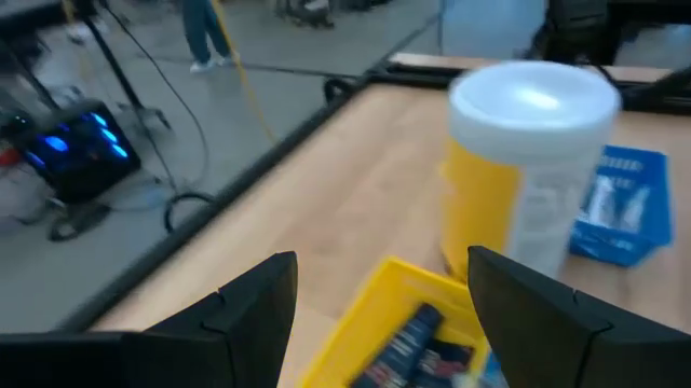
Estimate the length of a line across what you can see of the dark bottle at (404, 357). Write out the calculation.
Physical size ≈ 3.0 cm
Opposite edges: (388, 343), (415, 366)
Size in the image = sqrt((415 - 388)^2 + (366 - 343)^2) = 35 px
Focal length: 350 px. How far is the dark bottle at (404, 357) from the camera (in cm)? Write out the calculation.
Depth = focal length * physical size / size in the image = 350 * 3.0 / 35 = 30.0 cm
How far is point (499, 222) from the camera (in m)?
0.260
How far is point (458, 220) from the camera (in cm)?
29.5
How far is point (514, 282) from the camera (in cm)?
8.0
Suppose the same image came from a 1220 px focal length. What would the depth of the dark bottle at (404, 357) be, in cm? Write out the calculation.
Depth = focal length * physical size / size in the image = 1220 * 3.0 / 35 = 104.6 cm
